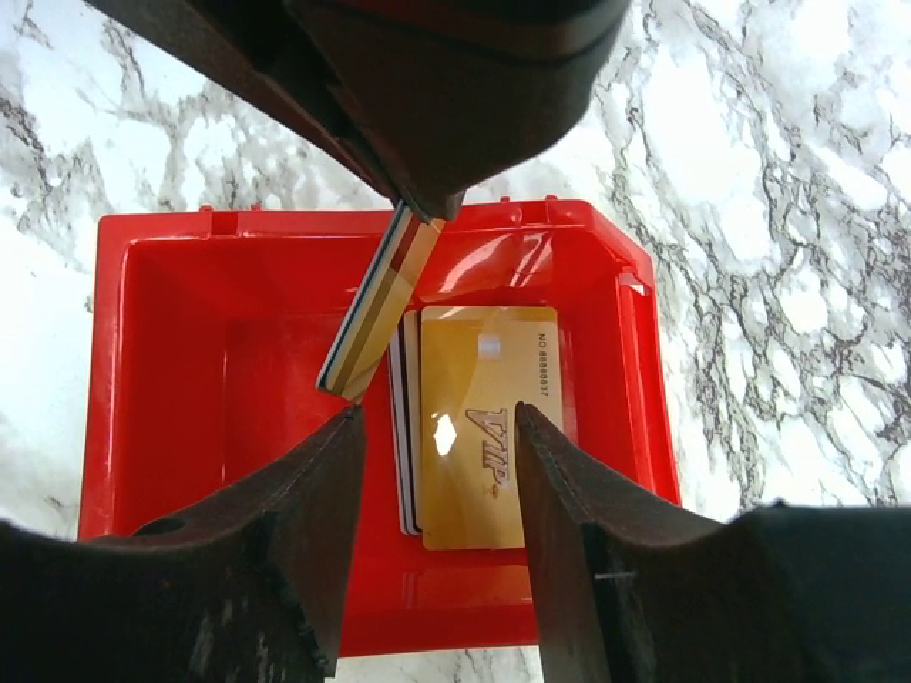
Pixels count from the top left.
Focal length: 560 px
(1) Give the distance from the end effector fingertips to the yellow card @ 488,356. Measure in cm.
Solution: ~7.2 cm
